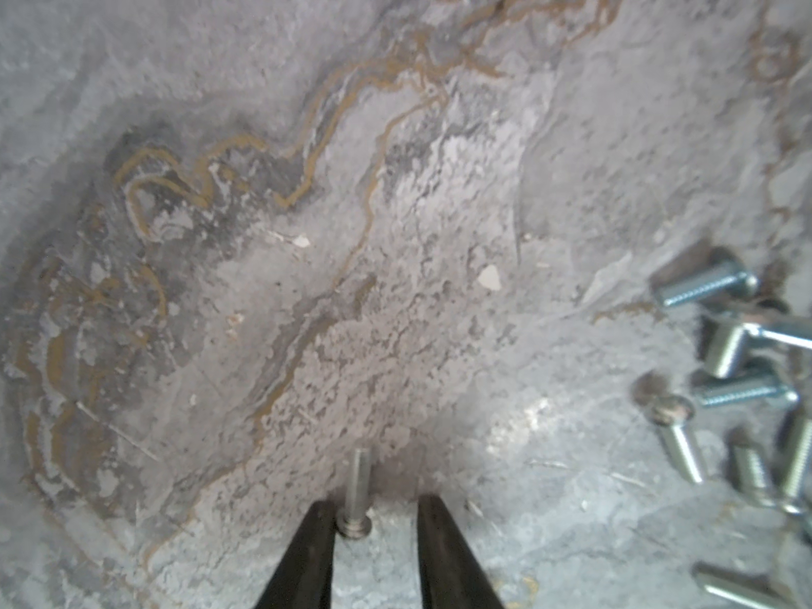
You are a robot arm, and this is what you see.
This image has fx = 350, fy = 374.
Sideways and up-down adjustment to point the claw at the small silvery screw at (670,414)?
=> right by 6.9 centimeters, up by 3.2 centimeters
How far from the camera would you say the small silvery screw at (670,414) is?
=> 8.1 centimeters
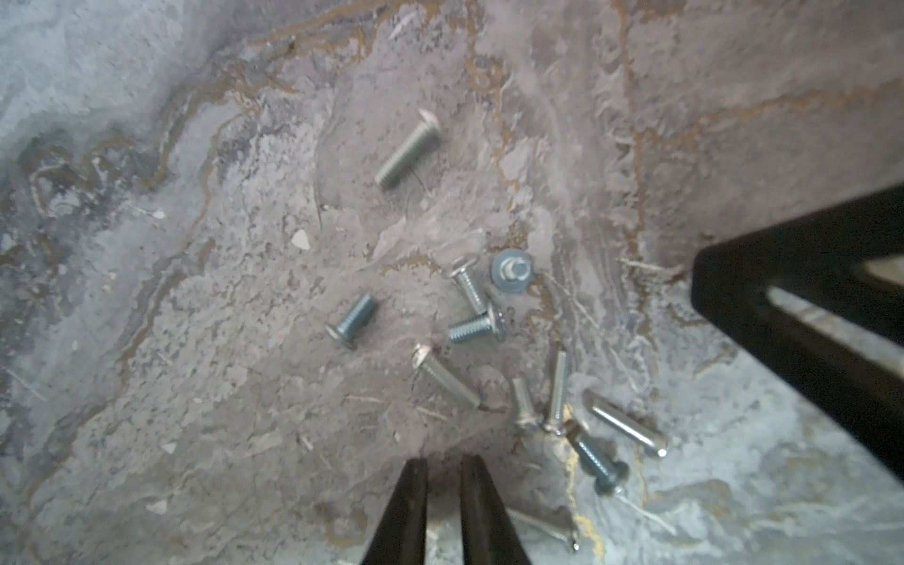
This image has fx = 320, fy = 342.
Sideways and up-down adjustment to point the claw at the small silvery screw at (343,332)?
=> left by 2.9 centimeters, up by 3.6 centimeters
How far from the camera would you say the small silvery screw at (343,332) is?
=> 9.1 centimeters
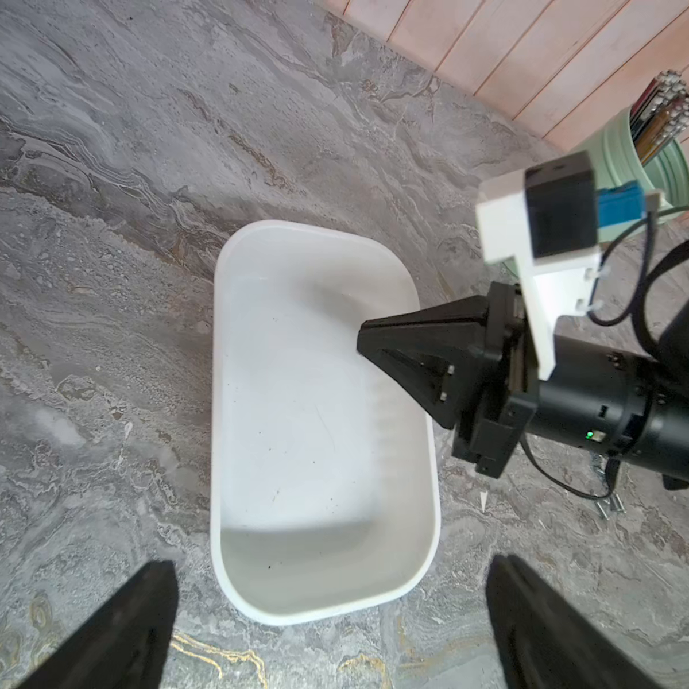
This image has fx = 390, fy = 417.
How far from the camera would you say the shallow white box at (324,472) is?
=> 31.1 centimeters
